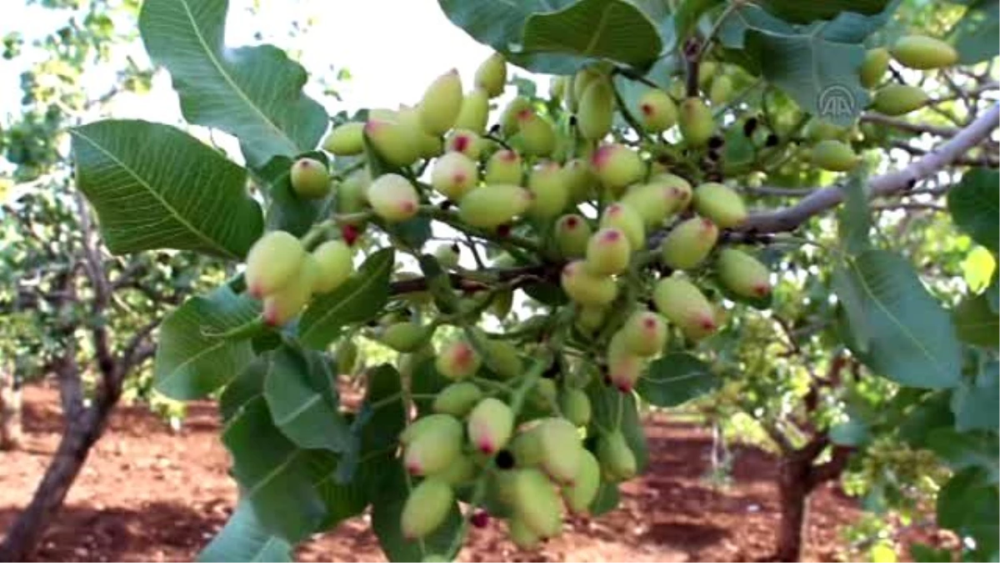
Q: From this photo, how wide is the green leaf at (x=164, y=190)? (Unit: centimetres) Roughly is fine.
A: Approx. 4 centimetres
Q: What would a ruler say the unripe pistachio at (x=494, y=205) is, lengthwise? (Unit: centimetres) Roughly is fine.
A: Approx. 2 centimetres
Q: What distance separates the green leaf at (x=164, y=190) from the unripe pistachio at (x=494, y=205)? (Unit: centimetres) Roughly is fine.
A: Approx. 10 centimetres
